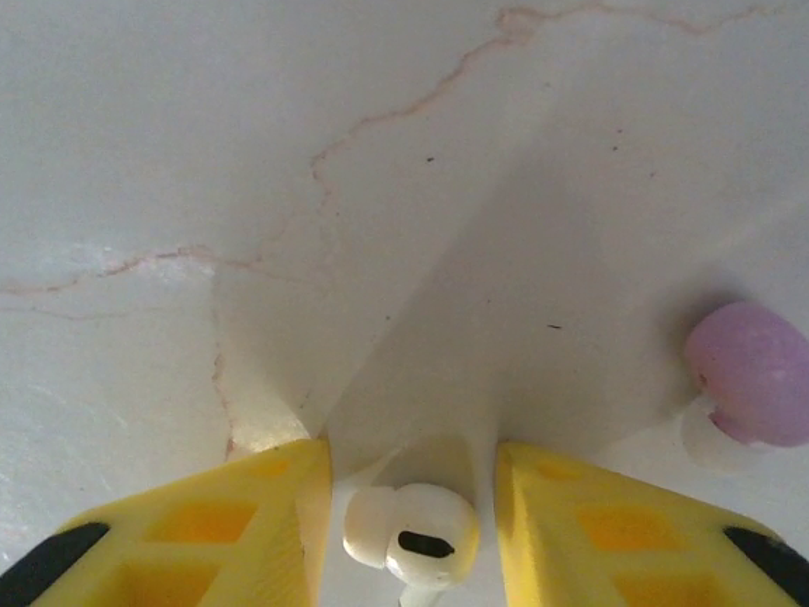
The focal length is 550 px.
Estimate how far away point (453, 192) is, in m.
0.070
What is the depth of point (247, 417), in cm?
8.7
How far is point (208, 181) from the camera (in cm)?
7.0
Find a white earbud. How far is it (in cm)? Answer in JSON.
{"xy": [415, 530], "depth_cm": 8.7}
